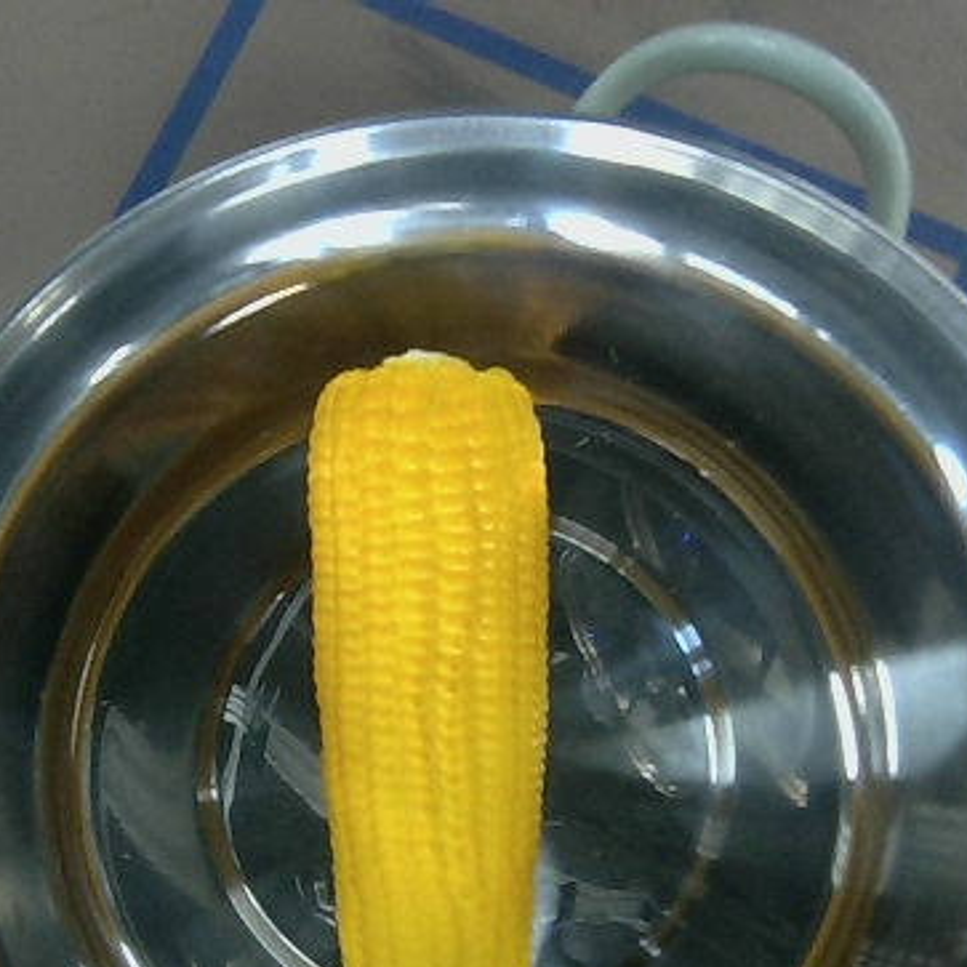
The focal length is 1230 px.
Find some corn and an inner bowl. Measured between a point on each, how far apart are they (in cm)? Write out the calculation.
Corn: at (430, 518), depth ≈ 26.2 cm
Inner bowl: at (856, 757), depth ≈ 27.9 cm
Offset across the image ≈ 11.0 cm
Depth offset = 27.9 - 26.2 = 1.7 cm
Straight-line distance = sqrt(offset across the image^2 + depth offset^2) = sqrt(11.0^2 + 1.7^2) = 11.1 cm
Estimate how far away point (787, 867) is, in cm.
29.2
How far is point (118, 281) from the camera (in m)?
0.235
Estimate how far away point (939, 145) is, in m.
0.371
